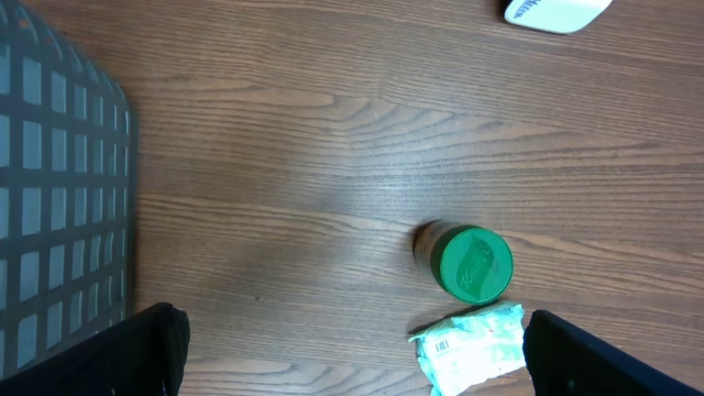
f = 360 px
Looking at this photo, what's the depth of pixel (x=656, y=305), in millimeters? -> 411
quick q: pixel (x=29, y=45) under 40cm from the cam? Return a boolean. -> true
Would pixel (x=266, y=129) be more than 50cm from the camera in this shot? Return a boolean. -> false
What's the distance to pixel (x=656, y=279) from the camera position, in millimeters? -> 410
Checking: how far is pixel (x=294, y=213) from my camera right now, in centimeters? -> 37.1
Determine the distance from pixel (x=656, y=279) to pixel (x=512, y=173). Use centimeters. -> 21.6
